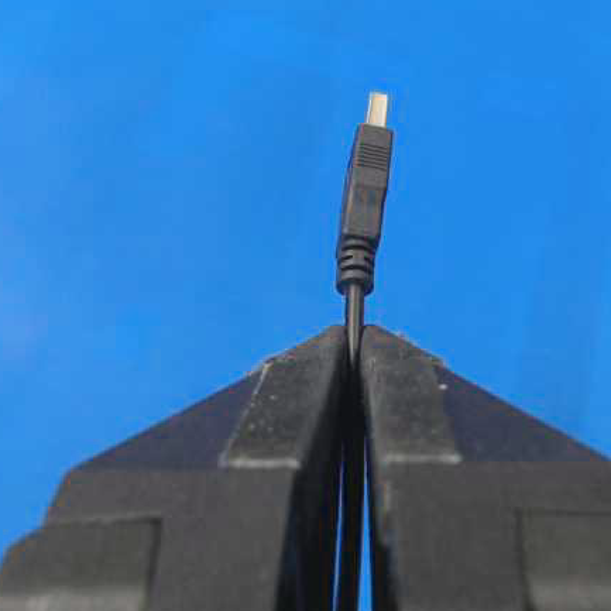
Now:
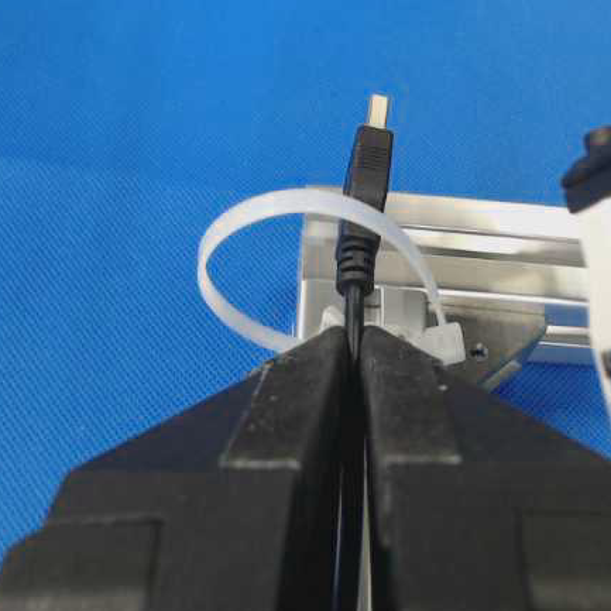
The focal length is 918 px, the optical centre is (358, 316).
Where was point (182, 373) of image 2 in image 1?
out of view
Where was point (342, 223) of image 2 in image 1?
moved
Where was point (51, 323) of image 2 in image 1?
[607, 153]
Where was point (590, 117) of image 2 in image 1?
out of view
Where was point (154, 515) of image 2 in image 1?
on the gripper
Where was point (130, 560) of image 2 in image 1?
on the gripper
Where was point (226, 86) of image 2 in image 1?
out of view
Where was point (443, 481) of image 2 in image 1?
on the gripper
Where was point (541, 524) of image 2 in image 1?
on the gripper
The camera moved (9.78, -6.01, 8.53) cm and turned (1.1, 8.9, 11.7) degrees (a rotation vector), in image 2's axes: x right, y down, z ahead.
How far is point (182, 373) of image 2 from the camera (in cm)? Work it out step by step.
Match in image 1: out of view, so can't triangulate
Depth by eye ≈ 22.3 cm
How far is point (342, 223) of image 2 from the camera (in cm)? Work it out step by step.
Match in image 1: it moved, so can't triangulate
Depth by eye ≈ 15.8 cm
